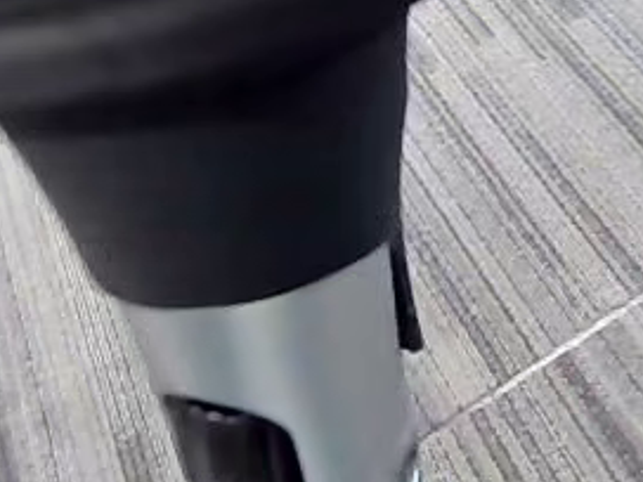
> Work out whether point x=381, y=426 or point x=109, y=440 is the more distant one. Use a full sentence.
Checking point x=381, y=426 against point x=109, y=440, the farther from the camera turns out to be point x=109, y=440.
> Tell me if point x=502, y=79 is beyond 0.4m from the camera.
yes
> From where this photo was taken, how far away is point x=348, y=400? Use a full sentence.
Point x=348, y=400 appears at a camera distance of 0.066m.
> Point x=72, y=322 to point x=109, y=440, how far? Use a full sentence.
The distance of point x=72, y=322 from point x=109, y=440 is about 0.115m.
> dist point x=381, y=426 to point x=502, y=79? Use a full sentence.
From point x=381, y=426 to point x=502, y=79 it is 0.610m.
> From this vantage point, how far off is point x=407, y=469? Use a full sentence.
Seen from the camera, point x=407, y=469 lies at a depth of 0.075m.
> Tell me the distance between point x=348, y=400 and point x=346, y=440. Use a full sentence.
A string stretched from point x=348, y=400 to point x=346, y=440 would measure 0.004m.
